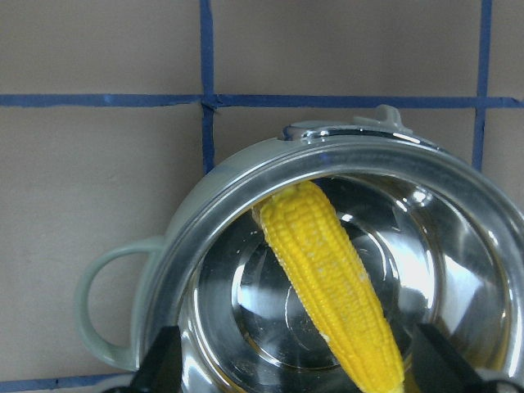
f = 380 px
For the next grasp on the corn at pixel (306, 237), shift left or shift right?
right

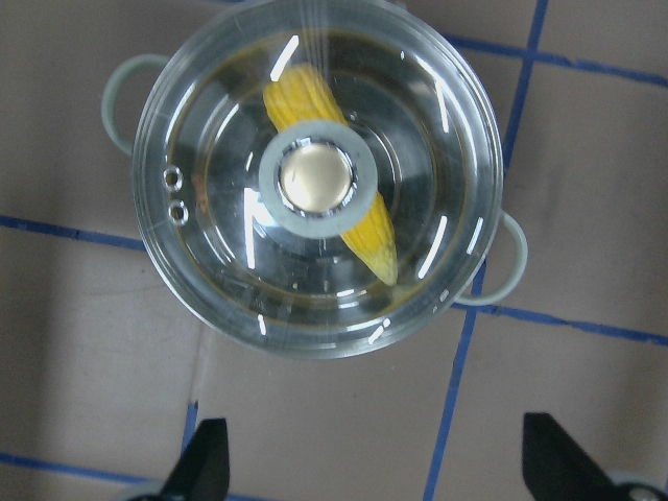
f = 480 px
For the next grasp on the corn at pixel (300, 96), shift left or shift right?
left

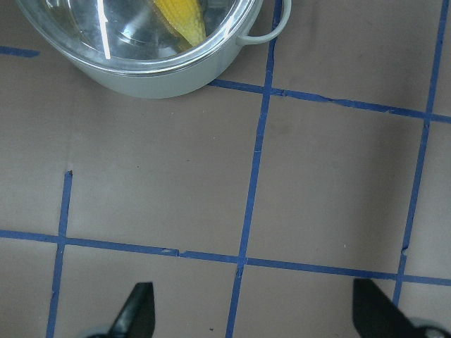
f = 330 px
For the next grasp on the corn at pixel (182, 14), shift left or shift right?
left

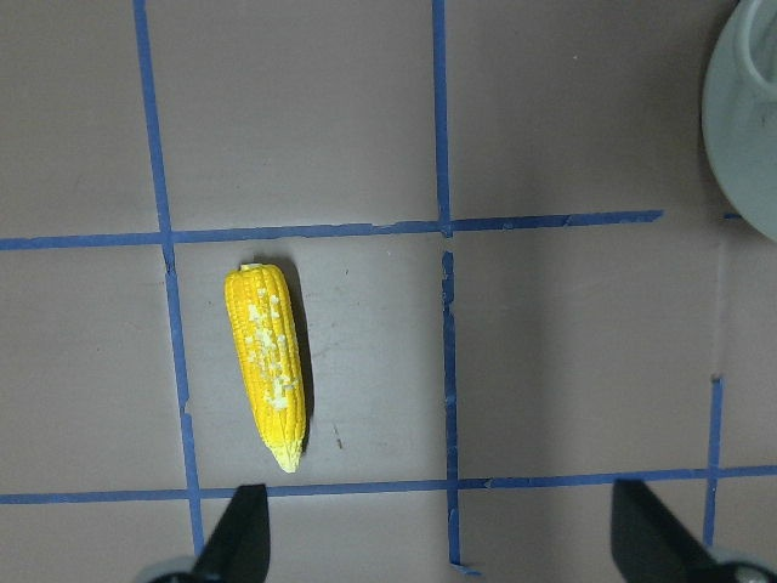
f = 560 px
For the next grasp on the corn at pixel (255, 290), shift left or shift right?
left

